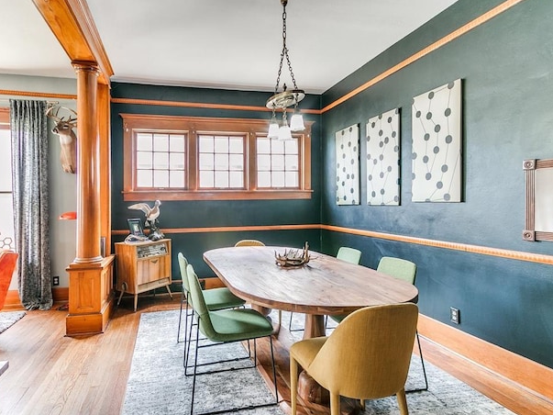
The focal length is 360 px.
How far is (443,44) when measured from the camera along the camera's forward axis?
308 cm

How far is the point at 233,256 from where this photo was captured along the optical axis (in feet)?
10.6

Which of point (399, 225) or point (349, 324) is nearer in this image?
point (349, 324)

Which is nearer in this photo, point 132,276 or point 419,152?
point 419,152

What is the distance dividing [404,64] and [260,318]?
279 centimetres

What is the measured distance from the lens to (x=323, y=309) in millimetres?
1738

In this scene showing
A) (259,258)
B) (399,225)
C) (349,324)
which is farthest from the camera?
(399,225)

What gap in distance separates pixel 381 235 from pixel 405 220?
17.2 inches

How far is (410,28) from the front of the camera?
3.36 m

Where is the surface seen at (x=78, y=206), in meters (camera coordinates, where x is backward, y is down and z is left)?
(-3.68, -0.01, 2.02)

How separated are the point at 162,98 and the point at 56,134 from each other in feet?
4.61

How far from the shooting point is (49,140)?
15.2 feet

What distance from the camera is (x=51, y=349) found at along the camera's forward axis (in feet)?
10.4

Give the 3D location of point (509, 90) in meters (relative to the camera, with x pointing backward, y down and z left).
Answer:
(-2.51, -0.82, -1.63)

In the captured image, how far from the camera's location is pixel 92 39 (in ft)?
10.8

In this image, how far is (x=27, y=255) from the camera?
14.5 feet

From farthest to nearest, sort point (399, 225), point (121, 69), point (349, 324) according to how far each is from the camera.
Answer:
point (121, 69) > point (399, 225) > point (349, 324)

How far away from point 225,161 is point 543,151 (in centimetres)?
387

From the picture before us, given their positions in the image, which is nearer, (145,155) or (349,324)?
(349,324)

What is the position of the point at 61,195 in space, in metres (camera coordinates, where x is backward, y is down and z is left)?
(-4.66, -0.16, 2.77)

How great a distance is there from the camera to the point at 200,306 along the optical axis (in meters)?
2.10

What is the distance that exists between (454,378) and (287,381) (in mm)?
1202

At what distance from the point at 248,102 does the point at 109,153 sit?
2.02 metres
